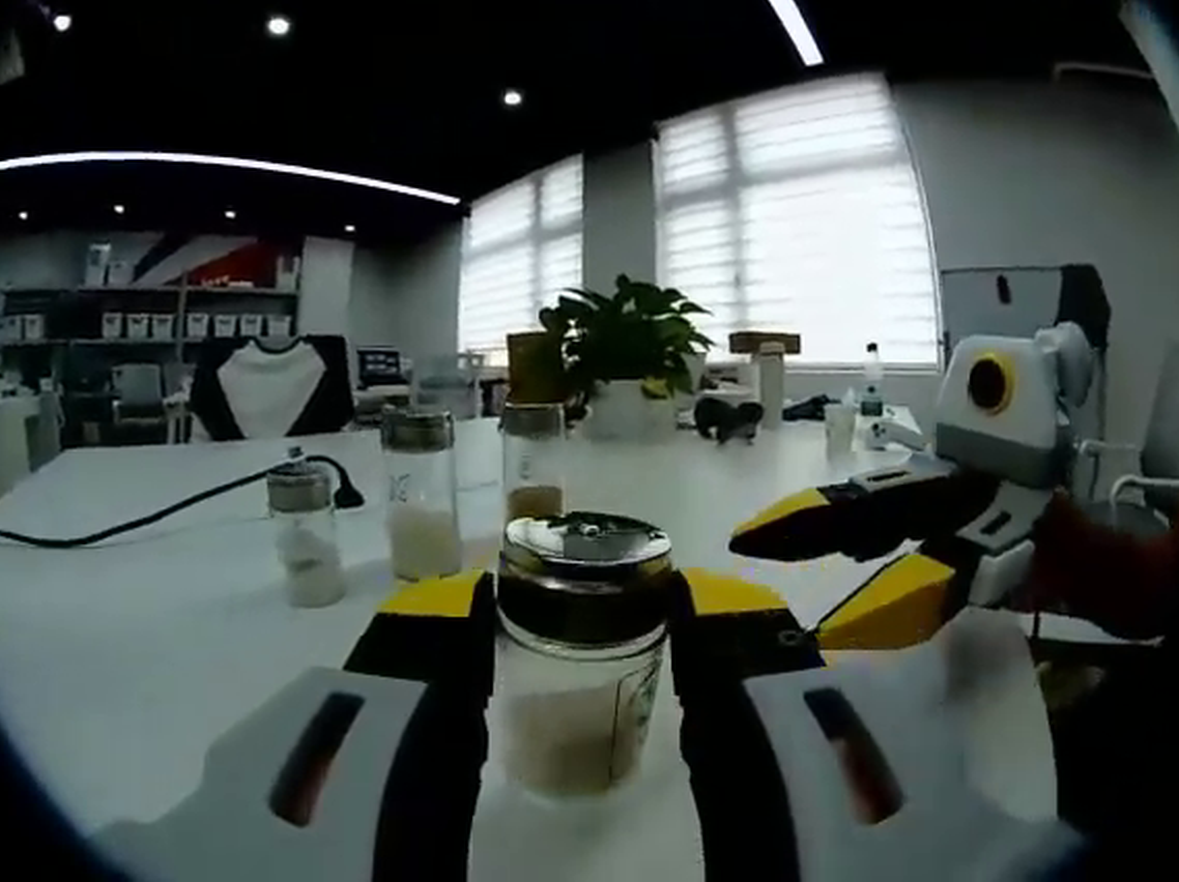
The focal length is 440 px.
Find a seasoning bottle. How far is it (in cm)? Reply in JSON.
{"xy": [417, 435], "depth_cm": 27.3}
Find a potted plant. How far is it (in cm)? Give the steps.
Pixel: (628, 342)
Edge pixels: (564, 379), (696, 330)
Apparent size = sqrt((696 - 564)^2 + (379 - 330)^2) = 141 px
Actual size: about 31.2 cm
Distance = focal length * actual size / apparent size = 440 * 31.2 / 141 = 97.4 cm
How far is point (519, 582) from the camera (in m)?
0.093
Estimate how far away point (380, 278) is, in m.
4.969
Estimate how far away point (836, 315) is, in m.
2.017
